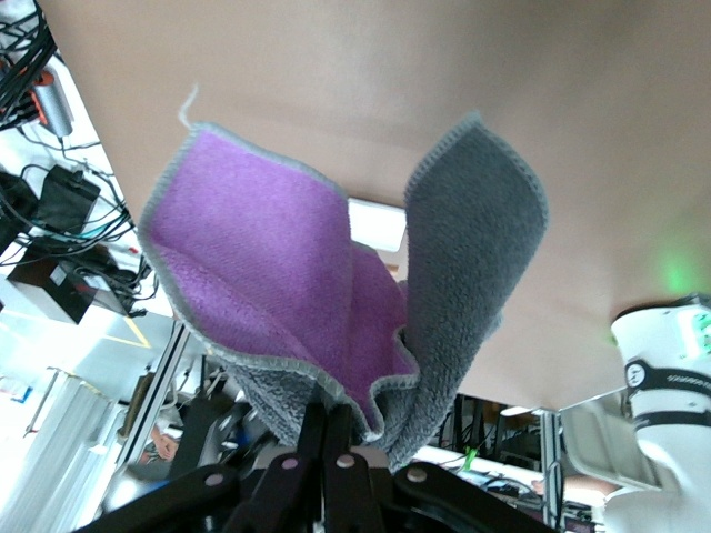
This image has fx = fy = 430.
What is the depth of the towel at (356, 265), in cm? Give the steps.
Physical span ≈ 14.5 cm
Edges: (174, 160), (484, 338)
Span in pixels = √((484 - 174)² + (338 - 160)²) = 357 px
Distance = focal length × physical span / span in pixels = 430 × 14.5 / 357 = 17.5 cm
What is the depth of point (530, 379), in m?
1.13
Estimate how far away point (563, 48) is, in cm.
41.8
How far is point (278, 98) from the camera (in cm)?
53.1
